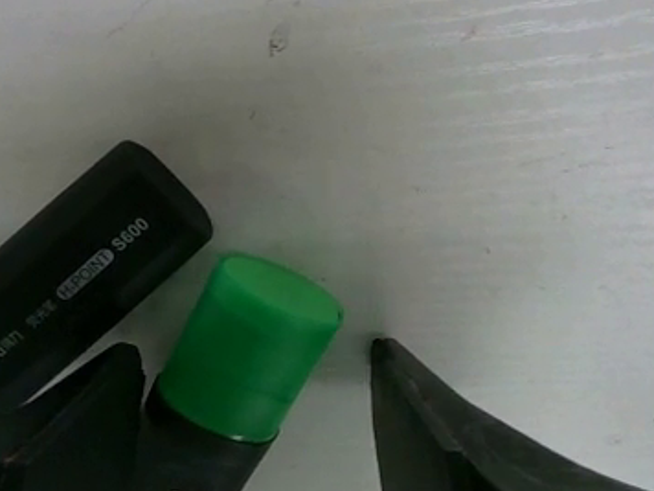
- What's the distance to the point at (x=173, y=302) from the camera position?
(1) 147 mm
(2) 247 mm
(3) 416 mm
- 1
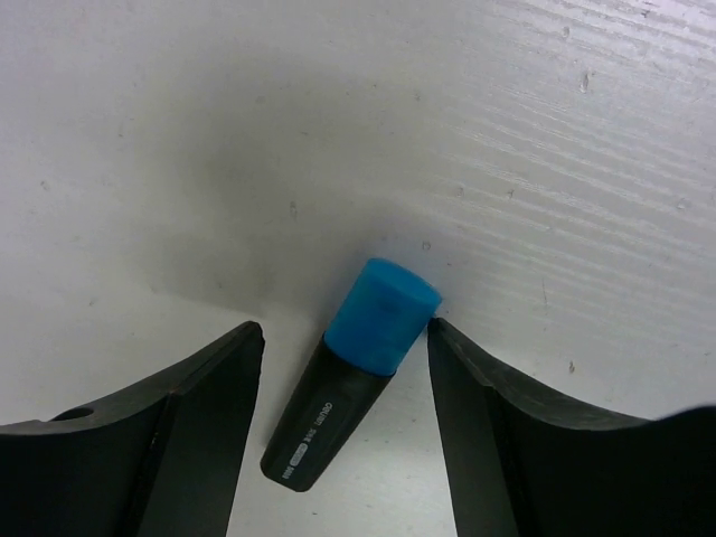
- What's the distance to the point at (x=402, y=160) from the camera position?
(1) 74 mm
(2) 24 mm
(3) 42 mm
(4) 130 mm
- 4
